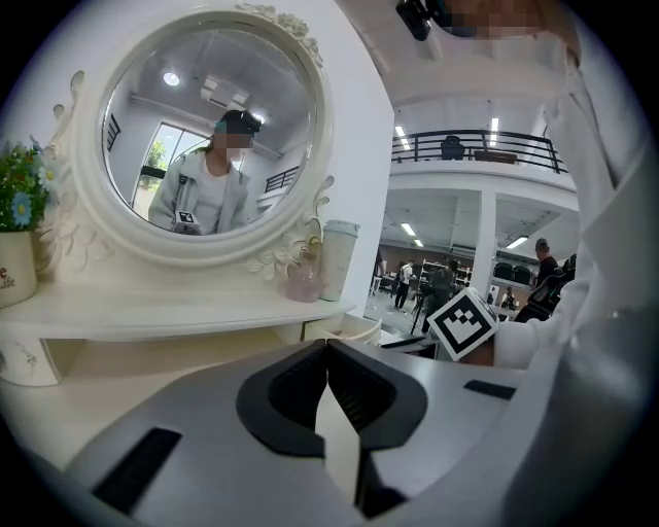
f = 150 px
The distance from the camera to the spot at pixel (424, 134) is 86.6 inches.
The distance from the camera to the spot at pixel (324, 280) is 13.9 inches.
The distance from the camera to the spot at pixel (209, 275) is 9.2 inches.
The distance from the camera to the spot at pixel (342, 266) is 13.9 inches.
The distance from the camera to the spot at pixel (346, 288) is 23.6 inches.
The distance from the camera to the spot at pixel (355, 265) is 24.6 inches.
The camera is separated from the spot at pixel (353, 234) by 13.7 inches.
